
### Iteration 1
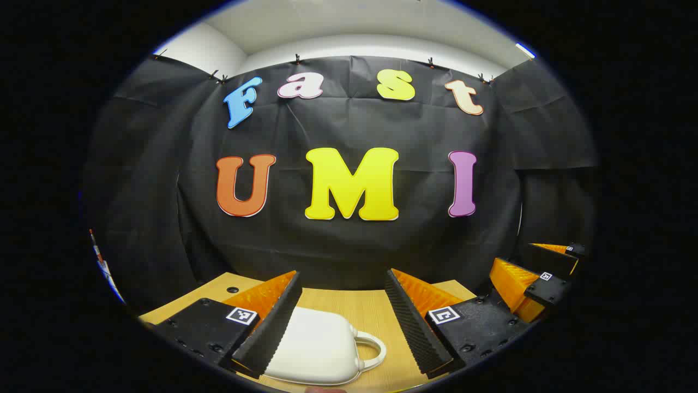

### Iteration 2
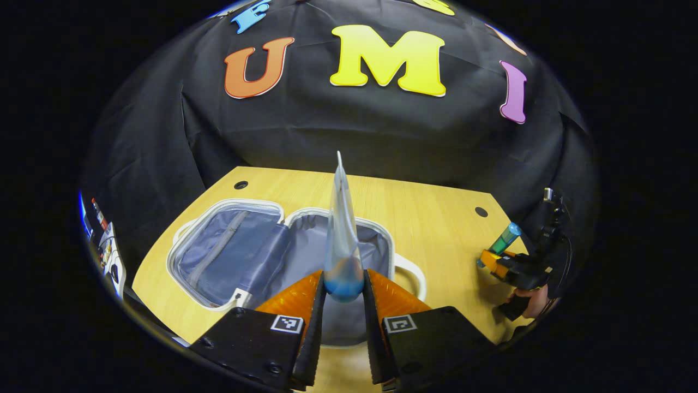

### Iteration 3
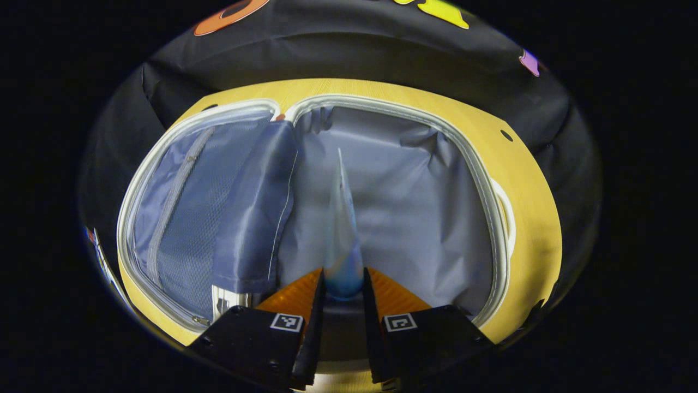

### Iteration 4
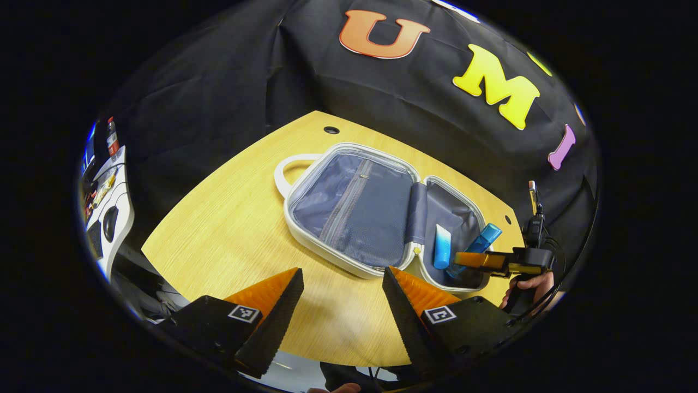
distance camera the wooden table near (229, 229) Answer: 24.7cm.
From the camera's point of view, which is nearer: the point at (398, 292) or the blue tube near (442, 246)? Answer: The point at (398, 292).
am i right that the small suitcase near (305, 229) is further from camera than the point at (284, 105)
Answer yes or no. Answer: No.
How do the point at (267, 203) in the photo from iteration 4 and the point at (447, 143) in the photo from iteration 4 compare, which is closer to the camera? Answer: The point at (267, 203) in the photo from iteration 4.
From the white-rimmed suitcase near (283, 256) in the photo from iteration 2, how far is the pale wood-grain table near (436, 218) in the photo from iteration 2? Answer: 39.4cm.
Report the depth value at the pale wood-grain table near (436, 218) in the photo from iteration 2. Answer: 43.2cm.
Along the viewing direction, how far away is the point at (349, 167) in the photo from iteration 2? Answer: 57.3cm.
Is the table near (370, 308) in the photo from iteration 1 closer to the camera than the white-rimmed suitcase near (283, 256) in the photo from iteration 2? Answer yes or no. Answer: No.
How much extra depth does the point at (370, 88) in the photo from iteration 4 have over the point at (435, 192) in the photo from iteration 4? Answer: 6.6cm.
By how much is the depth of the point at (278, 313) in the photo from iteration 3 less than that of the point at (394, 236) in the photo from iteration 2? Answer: 31.7cm.
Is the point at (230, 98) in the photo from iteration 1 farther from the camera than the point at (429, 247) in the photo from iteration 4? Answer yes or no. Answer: Yes.
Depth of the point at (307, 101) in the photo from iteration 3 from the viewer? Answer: 16.2cm.
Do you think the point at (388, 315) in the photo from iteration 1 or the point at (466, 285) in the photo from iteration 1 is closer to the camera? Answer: The point at (388, 315) in the photo from iteration 1.
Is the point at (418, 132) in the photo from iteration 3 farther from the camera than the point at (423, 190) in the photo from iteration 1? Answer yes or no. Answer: No.
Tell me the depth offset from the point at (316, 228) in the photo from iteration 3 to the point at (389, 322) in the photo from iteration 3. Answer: -9.4cm.
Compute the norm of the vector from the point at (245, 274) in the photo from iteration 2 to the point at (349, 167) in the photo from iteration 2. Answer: 47.2cm.
